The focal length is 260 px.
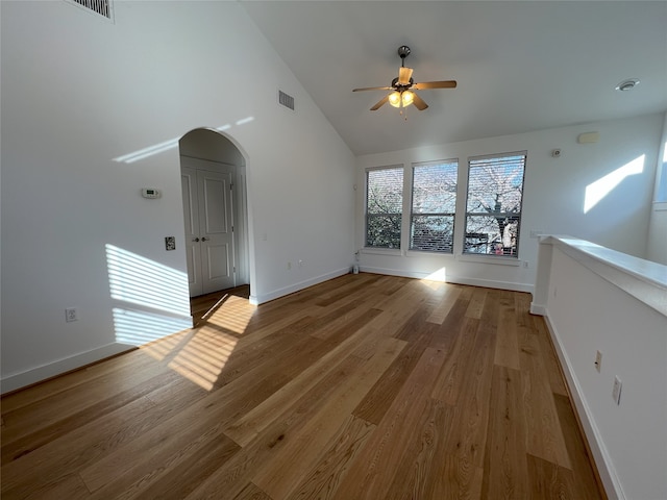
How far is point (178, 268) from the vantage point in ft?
9.17

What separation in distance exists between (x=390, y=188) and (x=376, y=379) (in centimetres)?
438

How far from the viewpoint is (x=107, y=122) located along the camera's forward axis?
220 centimetres

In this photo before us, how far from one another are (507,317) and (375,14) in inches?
157

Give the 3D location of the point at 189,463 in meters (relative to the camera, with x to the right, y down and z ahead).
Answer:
(-0.75, 1.10, 1.32)

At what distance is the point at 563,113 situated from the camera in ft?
12.0

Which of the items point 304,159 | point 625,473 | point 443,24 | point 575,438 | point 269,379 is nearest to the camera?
point 625,473

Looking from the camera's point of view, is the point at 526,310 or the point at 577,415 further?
the point at 526,310

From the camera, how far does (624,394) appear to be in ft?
3.61

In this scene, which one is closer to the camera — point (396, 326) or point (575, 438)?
point (575, 438)

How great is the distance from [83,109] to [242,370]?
97.9 inches

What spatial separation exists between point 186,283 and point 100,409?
4.45ft

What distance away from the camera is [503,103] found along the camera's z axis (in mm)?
3721

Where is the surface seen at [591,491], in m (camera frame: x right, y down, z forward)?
(1.19, 1.11, 1.18)

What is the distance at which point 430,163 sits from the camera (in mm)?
5027

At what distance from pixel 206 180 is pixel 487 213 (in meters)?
4.95

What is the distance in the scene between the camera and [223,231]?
4586mm

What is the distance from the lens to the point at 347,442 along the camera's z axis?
1448 mm

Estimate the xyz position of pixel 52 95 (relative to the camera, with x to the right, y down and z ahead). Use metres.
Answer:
(-2.12, -1.17, 1.92)

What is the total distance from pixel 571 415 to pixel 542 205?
357 cm

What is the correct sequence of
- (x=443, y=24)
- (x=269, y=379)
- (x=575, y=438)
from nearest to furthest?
(x=575, y=438) < (x=269, y=379) < (x=443, y=24)

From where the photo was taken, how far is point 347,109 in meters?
4.47
